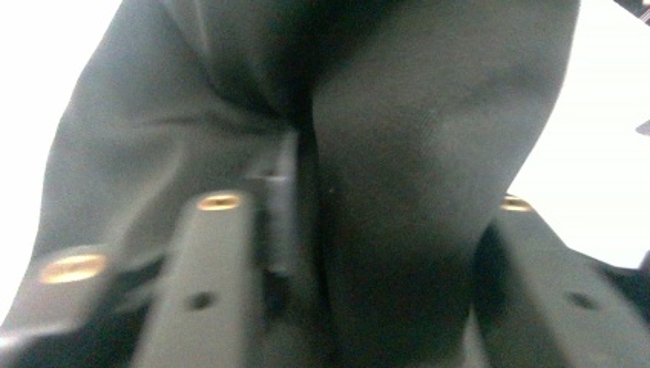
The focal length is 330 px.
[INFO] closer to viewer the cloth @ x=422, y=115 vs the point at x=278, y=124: The cloth @ x=422, y=115.
